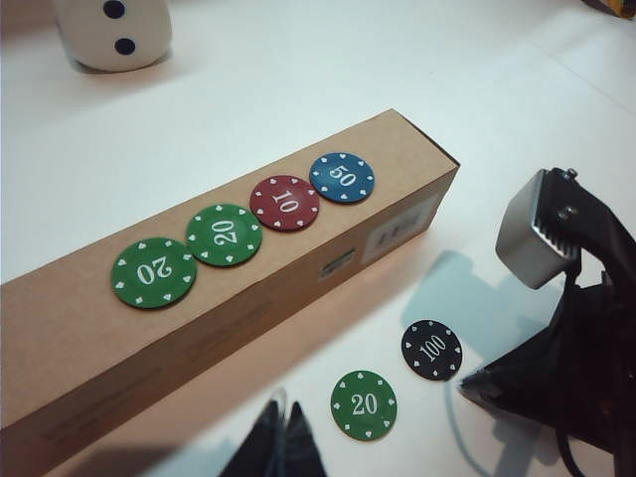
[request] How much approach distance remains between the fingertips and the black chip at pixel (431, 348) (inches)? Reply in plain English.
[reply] Looks like 6.1in.
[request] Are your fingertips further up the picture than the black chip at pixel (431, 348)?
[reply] No.
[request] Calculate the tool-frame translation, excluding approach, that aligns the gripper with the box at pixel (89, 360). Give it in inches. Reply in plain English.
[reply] Aligning the claw with the box at pixel (89, 360) in the gripper's frame takes 3.6in to the left and 2.4in down.
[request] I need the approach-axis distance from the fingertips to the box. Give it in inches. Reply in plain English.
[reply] 3.1in ahead.
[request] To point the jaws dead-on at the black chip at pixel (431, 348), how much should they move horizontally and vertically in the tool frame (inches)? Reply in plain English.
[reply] It's 2.9in to the right and 4.7in down in the gripper's frame.
